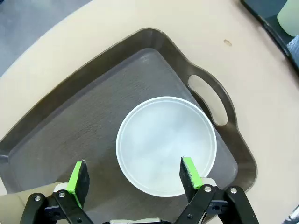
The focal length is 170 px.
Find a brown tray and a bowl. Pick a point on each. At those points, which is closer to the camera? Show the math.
Brown tray: pixel (93, 93), depth: about 25.5 cm
Bowl: pixel (165, 144), depth: about 22.4 cm
Comparison: 22.4 < 25.5
Closer: bowl
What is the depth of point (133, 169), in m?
0.195
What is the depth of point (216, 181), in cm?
22.7
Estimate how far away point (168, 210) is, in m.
0.226
